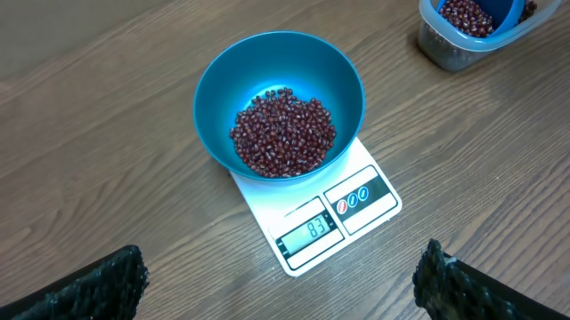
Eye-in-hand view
**Suppose you drive the end effector forward by 37 cm. Would you still come up short of the blue bowl seen at (x=280, y=59)? True or false?**
false

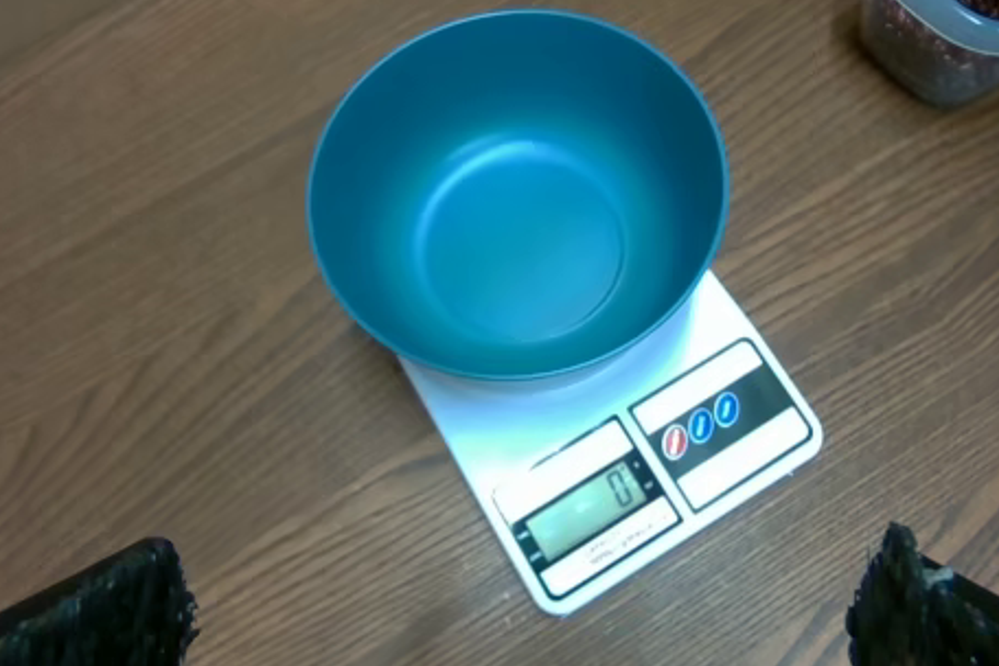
**Suppose you drive the end effector forward by 20 cm. Would you still come up short of the blue bowl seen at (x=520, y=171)? True or false?**
true

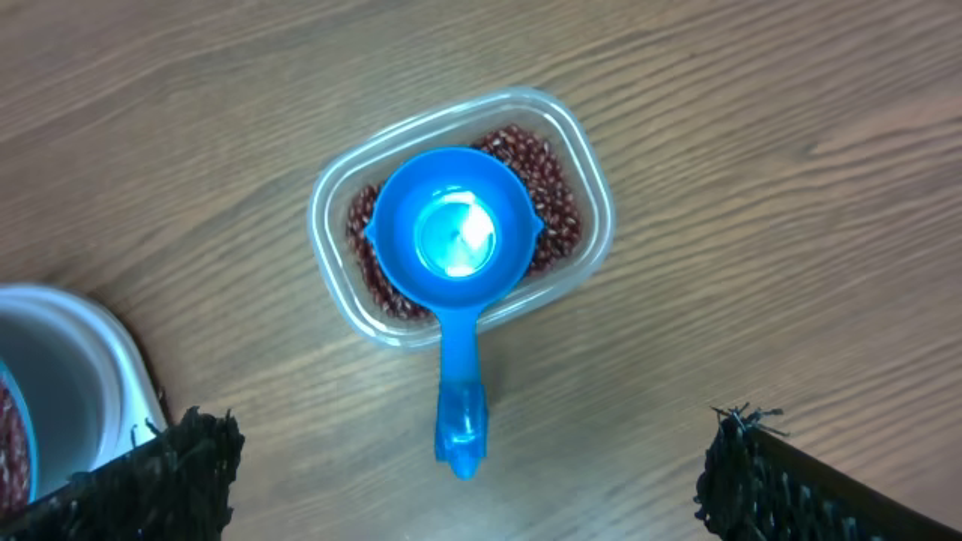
**Suppose you drive the end effector forward by 10 cm. Would you still come up short of the blue scoop? True or false?**
true

